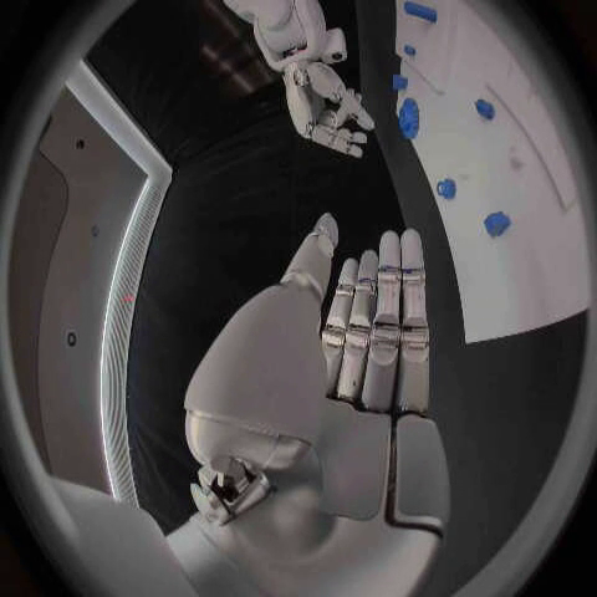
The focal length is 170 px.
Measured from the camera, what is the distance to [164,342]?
2.351ft

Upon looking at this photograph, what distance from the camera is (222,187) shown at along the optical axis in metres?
0.975

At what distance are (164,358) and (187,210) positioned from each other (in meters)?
0.815

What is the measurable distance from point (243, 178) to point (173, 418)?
1.168 m

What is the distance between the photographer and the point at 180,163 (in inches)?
46.13

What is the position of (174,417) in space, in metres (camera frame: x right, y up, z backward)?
(-0.605, -0.444, -0.592)

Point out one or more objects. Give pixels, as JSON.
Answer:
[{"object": "bright strip", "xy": [123, 273]}]

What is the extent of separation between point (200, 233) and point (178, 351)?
561mm

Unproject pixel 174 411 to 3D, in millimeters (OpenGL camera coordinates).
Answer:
(-607, -422, -602)

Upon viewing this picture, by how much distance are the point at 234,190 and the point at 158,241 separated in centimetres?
66.7

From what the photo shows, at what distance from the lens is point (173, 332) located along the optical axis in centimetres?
72.8

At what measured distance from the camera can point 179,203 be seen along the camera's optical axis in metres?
1.029

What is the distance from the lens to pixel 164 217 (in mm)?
1025

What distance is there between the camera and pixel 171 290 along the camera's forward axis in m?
0.807

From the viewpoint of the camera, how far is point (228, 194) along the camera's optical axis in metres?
0.939
